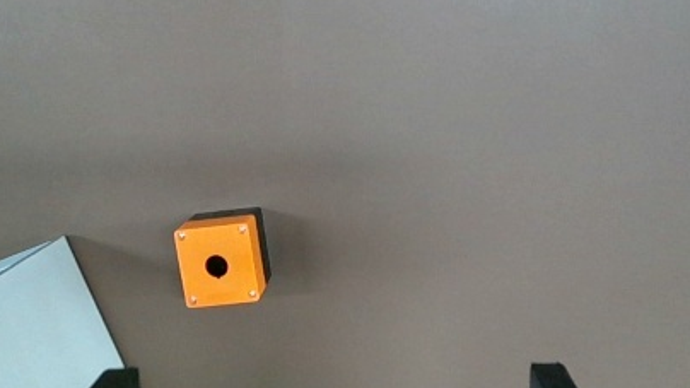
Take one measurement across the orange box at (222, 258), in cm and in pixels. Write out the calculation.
Real span ~ 8.7 cm
Opposite edges: (216, 213), (229, 303)
Span in pixels = sqrt((229 - 216)**2 + (303 - 213)**2) = 91 px
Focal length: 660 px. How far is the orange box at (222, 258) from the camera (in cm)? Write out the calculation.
Depth = focal length * real span / span in pixels = 660 * 8.7 / 91 = 63.1 cm
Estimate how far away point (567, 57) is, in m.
0.649
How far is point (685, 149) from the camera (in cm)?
65.9
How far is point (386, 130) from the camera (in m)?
0.668
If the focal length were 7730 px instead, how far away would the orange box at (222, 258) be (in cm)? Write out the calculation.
Depth = focal length * real span / span in pixels = 7730 * 8.7 / 91 = 739.0 cm
